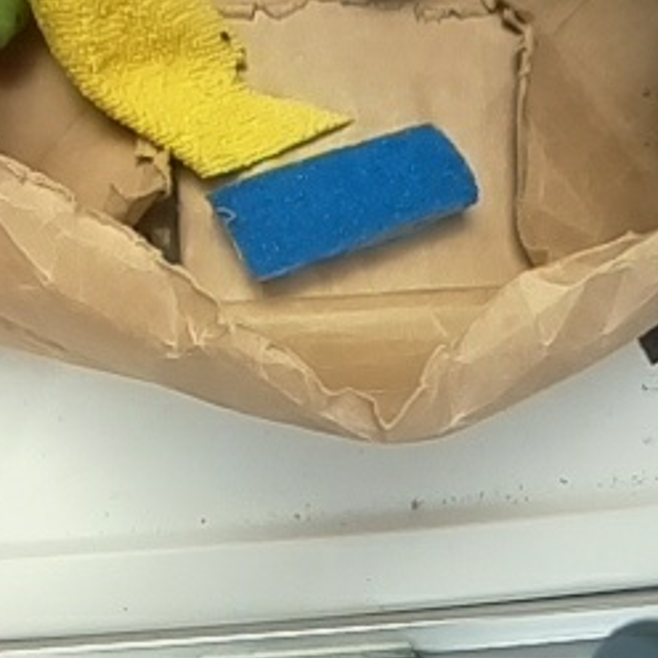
Operator: how wide the blue sponge at (314, 210) is?
A. 0.6 inches
B. 1.1 inches
Robot: B.
Operator: what length is the blue sponge at (314, 210)
A. 12.5 inches
B. 5.8 inches
C. 2.7 inches
D. 1.3 inches
Robot: C.
Operator: depth of the yellow cloth at (131, 25)
A. 5.3 inches
B. 17.0 inches
C. 9.5 inches
Robot: C.
